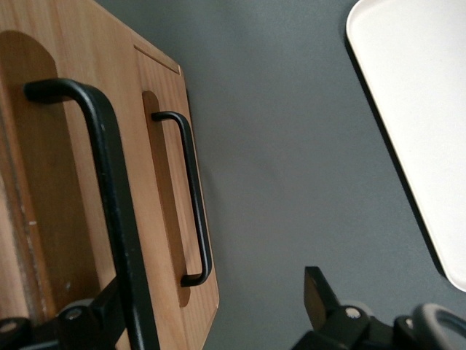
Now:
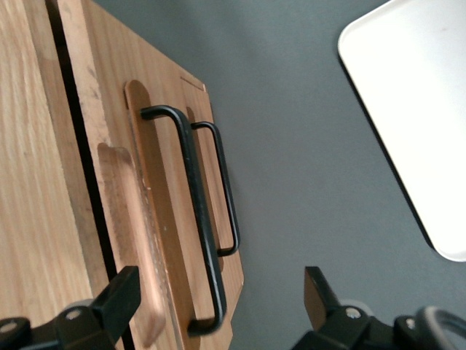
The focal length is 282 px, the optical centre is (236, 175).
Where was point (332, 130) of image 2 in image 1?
[332, 129]
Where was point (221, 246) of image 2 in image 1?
[188, 272]
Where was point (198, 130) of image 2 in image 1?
[163, 122]
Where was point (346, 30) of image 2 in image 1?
[356, 6]
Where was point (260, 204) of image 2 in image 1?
[242, 214]
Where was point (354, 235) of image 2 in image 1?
[351, 255]
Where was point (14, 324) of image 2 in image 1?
on the gripper
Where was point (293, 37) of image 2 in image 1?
[291, 12]
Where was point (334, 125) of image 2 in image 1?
[335, 124]
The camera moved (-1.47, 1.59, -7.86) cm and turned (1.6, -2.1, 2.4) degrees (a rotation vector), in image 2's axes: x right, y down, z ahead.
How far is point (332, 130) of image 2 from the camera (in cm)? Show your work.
In image 1: (332, 129)
Lens distortion: small
Without the rotation = (332, 129) rotated by (-1.6, 2.1, -2.4) degrees = (341, 132)
Parallax in x = 341 − 332 = 9 px, too small to triangulate
Estimated depth ≈ 43.0 cm
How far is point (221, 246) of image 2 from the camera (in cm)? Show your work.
In image 1: (188, 272)
Lens distortion: small
Without the rotation = (188, 272) rotated by (-1.6, 2.1, -2.4) degrees = (202, 282)
Parallax in y = 282 − 246 = 36 px
Pixels from centre = 282 − 175 = 107 px
Depth = (focal length × move down − pixels from centre × move ahead) ÷ parallax = (282 × 1.59 − 107 × (-7.86)) ÷ 36 = (448.38 − (-841.02)) ÷ 36 = 1289.4 ÷ 36 = 35.8 cm
